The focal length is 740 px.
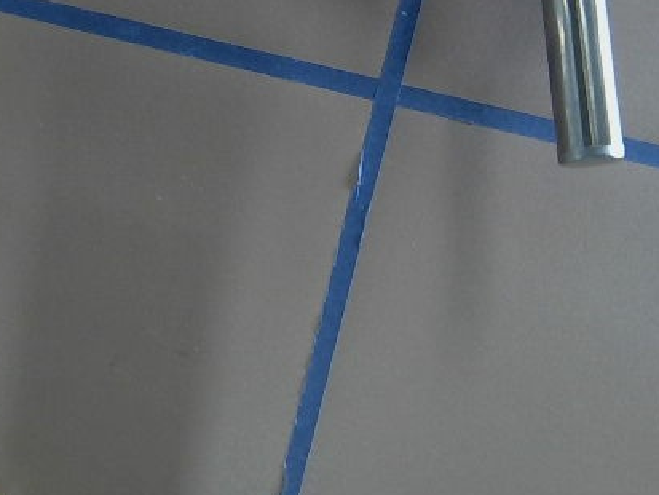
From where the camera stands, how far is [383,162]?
1.104ft

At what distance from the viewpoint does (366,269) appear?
13.44 inches

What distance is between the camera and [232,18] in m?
0.327

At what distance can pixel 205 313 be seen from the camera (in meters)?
0.341

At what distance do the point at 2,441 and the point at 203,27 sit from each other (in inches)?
8.43

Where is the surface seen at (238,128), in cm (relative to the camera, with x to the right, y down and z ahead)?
(-4.2, -5.4, 33.2)

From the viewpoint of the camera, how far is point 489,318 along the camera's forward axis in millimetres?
345

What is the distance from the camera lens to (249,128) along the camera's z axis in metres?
0.333

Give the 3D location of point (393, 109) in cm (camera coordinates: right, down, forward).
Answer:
(2.9, -6.3, 33.4)

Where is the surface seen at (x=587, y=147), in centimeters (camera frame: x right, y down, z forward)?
(7.6, -3.0, 22.2)

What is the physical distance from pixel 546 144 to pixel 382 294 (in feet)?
0.331

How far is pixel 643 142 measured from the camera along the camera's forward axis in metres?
0.339

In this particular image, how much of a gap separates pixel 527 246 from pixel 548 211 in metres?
0.018

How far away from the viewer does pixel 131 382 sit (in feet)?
1.126

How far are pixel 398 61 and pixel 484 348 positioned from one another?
0.449ft

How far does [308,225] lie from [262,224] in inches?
0.84

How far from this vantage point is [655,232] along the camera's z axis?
1.128 ft

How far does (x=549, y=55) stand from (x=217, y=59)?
0.156 metres
